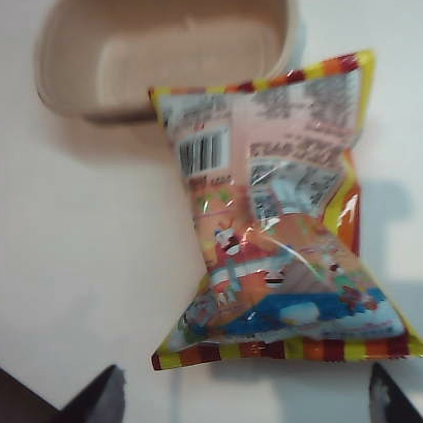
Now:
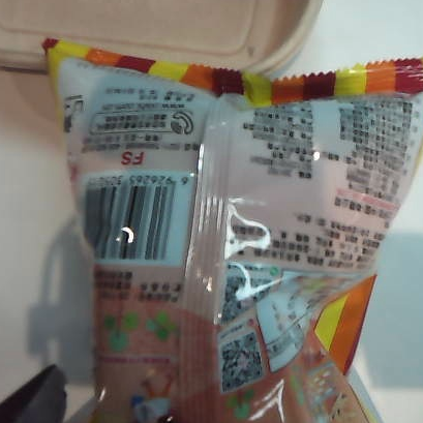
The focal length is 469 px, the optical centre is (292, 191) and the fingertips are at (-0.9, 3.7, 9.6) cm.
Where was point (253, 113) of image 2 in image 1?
[256, 94]
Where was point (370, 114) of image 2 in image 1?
[321, 84]
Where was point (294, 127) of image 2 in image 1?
[277, 97]
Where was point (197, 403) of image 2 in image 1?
[245, 226]
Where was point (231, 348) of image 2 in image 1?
[258, 199]
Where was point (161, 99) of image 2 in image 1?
[210, 99]
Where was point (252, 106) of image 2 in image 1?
[256, 93]
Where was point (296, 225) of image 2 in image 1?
[284, 140]
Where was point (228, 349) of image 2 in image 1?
[257, 199]
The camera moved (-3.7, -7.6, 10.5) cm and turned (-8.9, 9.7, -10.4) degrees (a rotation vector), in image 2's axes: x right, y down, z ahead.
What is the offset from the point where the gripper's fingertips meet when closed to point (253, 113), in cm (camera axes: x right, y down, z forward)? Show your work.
Same point in image 1: (256, 94)
Lens distortion: small
Corrected for the turn = (256, 94) rotated by (8.9, -9.7, 10.4) degrees = (198, -1)
Parallax in y = -1 - 113 = -114 px
Pixels from centre = -1 - 191 = -192 px
Depth = (focal length · move down - pixels from centre · move ahead) / parallax = (469 · (-7.6) - (-192) · 10.5) / (-114) = (-3564.4 - (-2016)) / (-114) = -1548.4 / (-114) = 13.6 cm
Right of the camera = (x - centre x) · depth / focal length = (253 - 292) · 13.6 / 469 = -1.1 cm
Down from the camera = (y - centre y) · depth / focal length = (113 - 191) · 13.6 / 469 = -2.3 cm
Offset = (right, down, depth) - fingertips = (-1.1, -2.3, 13.6) - (-0.9, 3.7, 9.6) = (-0.2, -6.0, 4.0) cm
Between the fingers? no
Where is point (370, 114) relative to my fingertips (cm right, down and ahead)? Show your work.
Same point in image 1: (321, 84)
Lens distortion: small
Corrected for the turn = (321, 84) rotated by (8.9, -9.7, 10.4) degrees = (268, 4)
Parallax in y = 4 - 114 = -110 px
Pixels from centre = 4 - 191 = -187 px
Depth = (focal length · move down - pixels from centre · move ahead) / parallax = (469 · (-7.6) - (-187) · 10.5) / (-110) = (-3564.4 - (-1963.5)) / (-110) = -1600.9 / (-110) = 14.6 cm
Right of the camera = (x - centre x) · depth / focal length = (370 - 292) · 14.6 / 469 = 2.4 cm
Down from the camera = (y - centre y) · depth / focal length = (114 - 191) · 14.6 / 469 = -2.4 cm
Offset = (right, down, depth) - fingertips = (2.4, -2.4, 14.6) - (-0.9, 3.7, 9.6) = (3.3, -6.1, 5.0) cm
Between the fingers? no
